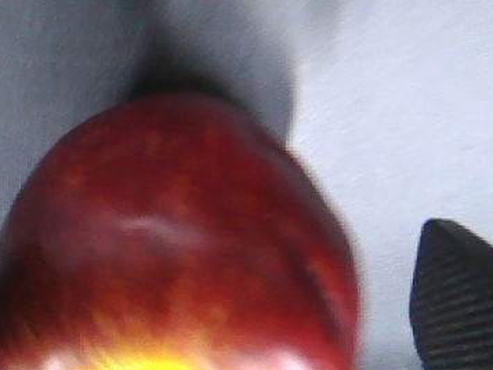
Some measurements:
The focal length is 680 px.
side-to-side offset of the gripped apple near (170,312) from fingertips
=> 0.5 centimetres left.
